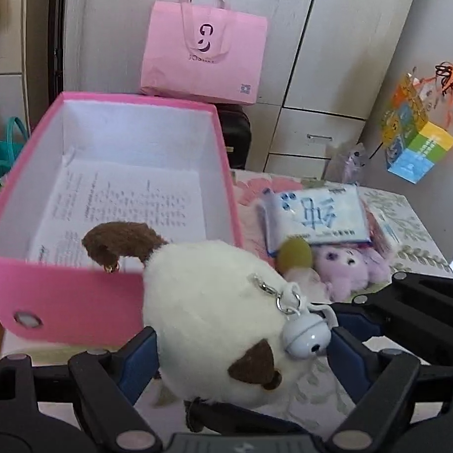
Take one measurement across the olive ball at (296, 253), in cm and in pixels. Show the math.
Real size ≈ 4.2 cm
Edges: (274, 259), (311, 250)
Apparent size = sqrt((311 - 274)^2 + (259 - 250)^2) = 38 px
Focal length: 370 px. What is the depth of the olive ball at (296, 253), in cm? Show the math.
Distance = focal length * real size / apparent size = 370 * 4.2 / 38 = 40.9 cm
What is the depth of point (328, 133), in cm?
127.0
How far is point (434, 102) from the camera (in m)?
0.82
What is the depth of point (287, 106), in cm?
116.1
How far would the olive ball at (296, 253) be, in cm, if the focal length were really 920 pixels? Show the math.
Distance = focal length * real size / apparent size = 920 * 4.2 / 38 = 101.7 cm
